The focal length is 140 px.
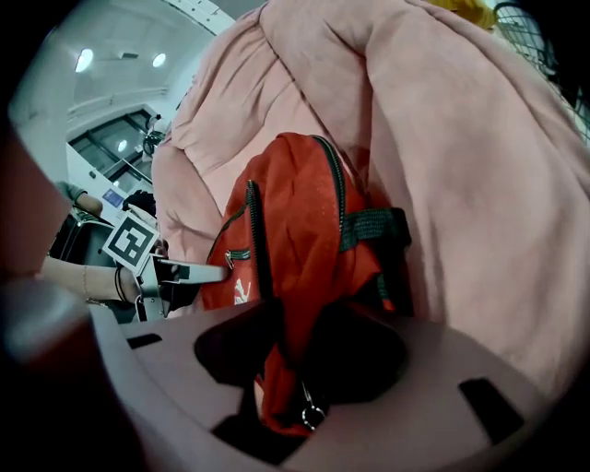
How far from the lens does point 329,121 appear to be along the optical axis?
168 mm

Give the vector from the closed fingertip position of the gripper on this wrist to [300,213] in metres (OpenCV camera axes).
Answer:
(0.009, -0.067, -0.014)

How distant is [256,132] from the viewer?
9.49 inches

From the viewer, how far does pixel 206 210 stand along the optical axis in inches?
12.95

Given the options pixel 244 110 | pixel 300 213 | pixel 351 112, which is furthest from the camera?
pixel 244 110

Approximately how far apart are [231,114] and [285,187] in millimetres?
254

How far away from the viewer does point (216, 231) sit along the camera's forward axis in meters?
0.338

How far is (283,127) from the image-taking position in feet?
0.697

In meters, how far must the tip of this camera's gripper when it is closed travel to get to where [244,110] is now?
0.316

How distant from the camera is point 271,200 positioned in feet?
0.343

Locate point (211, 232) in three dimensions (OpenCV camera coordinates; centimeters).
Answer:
(-22.7, -0.3, 33.2)

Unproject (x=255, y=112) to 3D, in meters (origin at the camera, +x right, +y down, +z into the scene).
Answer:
(-0.079, -0.228, 0.208)

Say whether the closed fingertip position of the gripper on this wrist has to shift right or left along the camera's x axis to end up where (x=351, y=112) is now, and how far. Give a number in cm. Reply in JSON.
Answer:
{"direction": "right", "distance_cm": 7.3}

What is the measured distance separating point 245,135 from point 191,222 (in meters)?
0.254

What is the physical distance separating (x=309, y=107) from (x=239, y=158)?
0.619ft

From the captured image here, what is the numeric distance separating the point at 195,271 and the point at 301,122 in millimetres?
291

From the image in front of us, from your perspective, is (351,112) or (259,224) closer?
(259,224)

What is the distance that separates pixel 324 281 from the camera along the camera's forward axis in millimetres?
81

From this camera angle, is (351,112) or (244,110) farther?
(244,110)

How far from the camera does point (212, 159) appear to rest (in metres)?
0.289

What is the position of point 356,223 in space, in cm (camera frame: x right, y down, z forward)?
(3.5, -0.6, 8.0)

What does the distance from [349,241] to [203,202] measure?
0.386m

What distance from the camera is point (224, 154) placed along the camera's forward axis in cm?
28.1

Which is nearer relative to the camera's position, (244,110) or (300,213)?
(300,213)

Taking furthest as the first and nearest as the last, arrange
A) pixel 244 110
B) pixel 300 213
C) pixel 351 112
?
pixel 244 110, pixel 351 112, pixel 300 213

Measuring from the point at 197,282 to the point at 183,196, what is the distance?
265 millimetres
